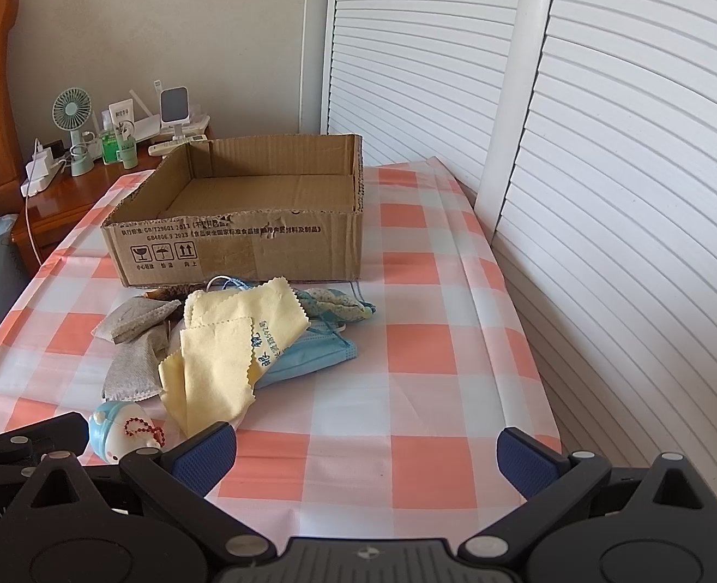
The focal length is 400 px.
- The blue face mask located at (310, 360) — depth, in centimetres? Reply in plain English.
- In camera coordinates, the blue face mask located at (310, 360) has a depth of 30.0 centimetres.
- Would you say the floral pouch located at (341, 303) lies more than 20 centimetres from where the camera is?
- yes
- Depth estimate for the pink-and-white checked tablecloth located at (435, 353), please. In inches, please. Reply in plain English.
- The pink-and-white checked tablecloth located at (435, 353) appears at a camera distance of 12.9 inches.
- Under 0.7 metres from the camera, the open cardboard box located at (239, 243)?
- yes
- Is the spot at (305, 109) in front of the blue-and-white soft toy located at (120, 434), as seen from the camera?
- no
